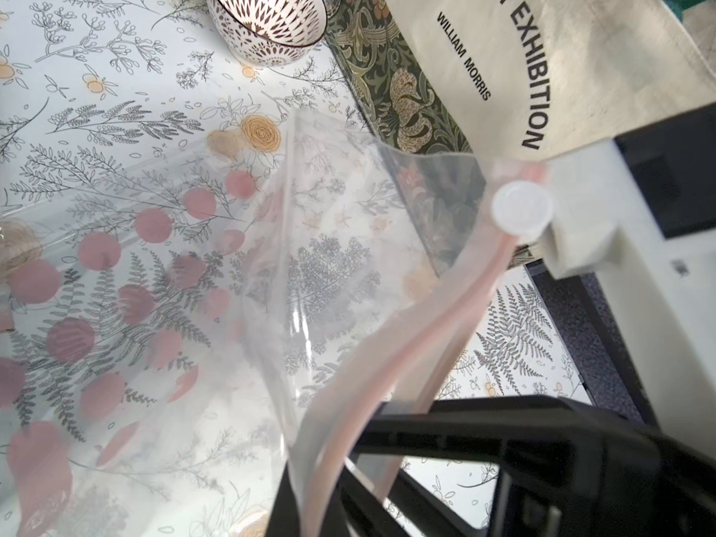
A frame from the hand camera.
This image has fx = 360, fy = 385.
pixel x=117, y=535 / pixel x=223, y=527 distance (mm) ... 61
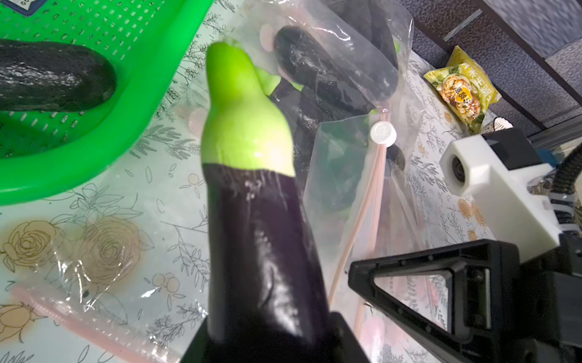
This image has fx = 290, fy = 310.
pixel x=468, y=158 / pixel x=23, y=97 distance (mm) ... 280
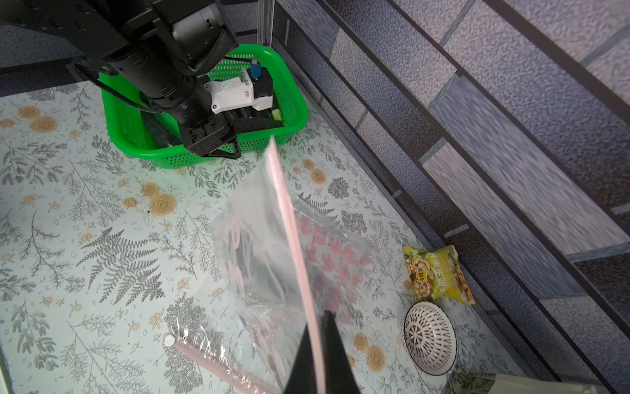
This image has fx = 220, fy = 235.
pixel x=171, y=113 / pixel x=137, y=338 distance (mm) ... 331
